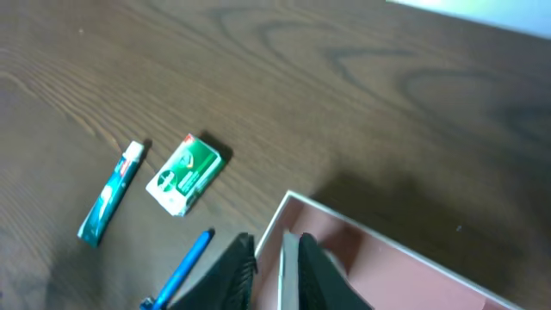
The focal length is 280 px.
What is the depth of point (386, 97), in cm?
32.8
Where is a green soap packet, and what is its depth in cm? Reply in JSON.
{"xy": [194, 164], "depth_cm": 33.2}
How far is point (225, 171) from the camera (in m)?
0.350
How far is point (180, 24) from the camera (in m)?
0.441
